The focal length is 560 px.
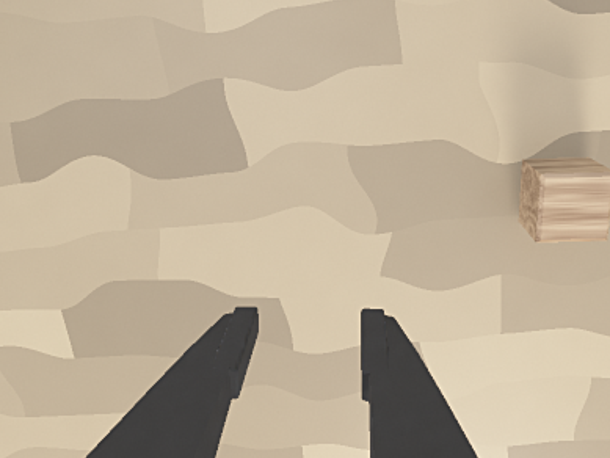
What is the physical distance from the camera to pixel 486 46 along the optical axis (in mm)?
188

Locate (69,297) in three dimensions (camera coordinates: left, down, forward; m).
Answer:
(0.094, 0.027, 0.236)

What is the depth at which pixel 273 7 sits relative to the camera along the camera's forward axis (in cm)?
19.0

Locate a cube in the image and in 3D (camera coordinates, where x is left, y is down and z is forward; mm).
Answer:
[565, 199], at (-86, -10, 179)

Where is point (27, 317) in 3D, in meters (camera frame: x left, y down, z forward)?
(0.113, 0.036, 0.241)

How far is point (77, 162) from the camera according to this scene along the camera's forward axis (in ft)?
0.709

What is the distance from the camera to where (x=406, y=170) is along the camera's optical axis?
20.5 cm

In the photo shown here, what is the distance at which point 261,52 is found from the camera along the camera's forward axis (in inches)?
7.71

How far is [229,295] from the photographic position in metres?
0.230

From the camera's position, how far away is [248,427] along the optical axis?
251 mm

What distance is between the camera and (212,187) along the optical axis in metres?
0.215
